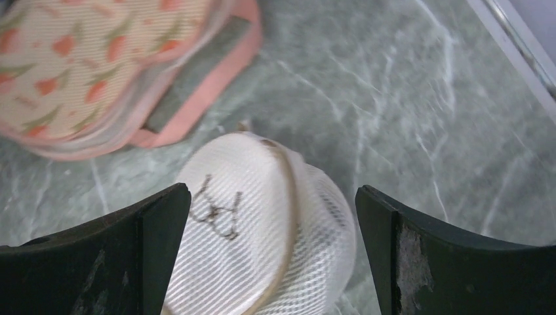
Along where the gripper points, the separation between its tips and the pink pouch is 7.0 inches.
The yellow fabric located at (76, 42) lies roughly 11.0 inches from the fingertips.
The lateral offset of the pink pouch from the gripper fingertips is 7.2 inches left.
